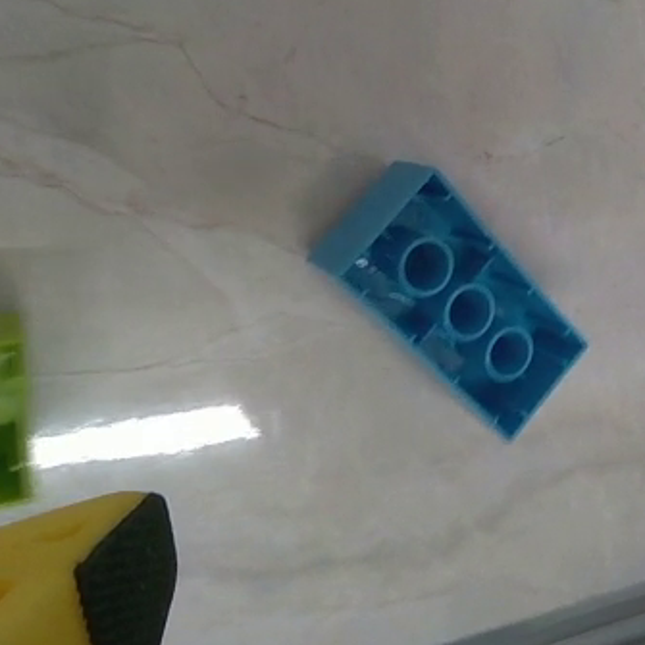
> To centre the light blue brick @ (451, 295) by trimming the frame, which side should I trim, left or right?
Left.
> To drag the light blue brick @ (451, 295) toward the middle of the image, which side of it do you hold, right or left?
Left.
